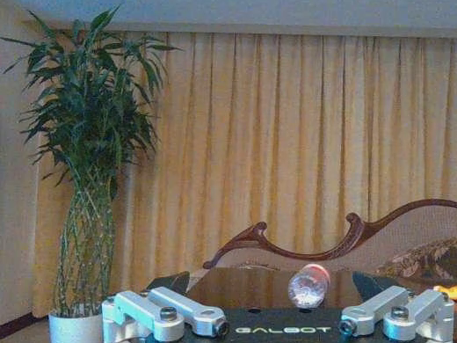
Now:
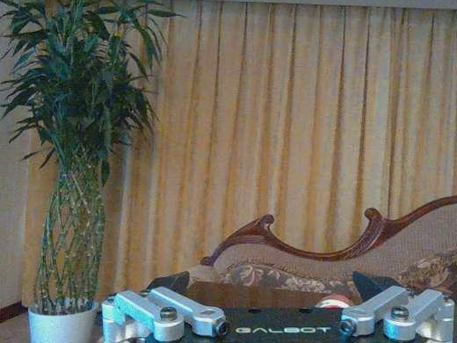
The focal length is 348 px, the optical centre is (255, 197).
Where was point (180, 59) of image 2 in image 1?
[177, 85]
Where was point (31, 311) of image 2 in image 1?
[51, 315]
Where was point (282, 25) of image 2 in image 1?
[268, 53]
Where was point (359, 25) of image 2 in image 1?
[335, 51]
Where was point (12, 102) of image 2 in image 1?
[33, 129]
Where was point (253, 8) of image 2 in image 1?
[241, 38]
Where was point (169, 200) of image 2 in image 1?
[169, 213]
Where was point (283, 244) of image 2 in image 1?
[275, 248]
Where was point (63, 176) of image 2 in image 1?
[78, 193]
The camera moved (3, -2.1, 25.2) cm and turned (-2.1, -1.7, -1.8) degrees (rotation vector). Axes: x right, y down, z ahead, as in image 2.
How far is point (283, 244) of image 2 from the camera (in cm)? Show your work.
In image 1: (275, 248)
Lens distortion: small
Corrected for the turn = (275, 248) rotated by (2.1, 1.7, 1.8) degrees = (284, 236)
Parallax in y = 236 − 244 = -8 px, too small to triangulate
Depth by eye ≈ 189.1 cm
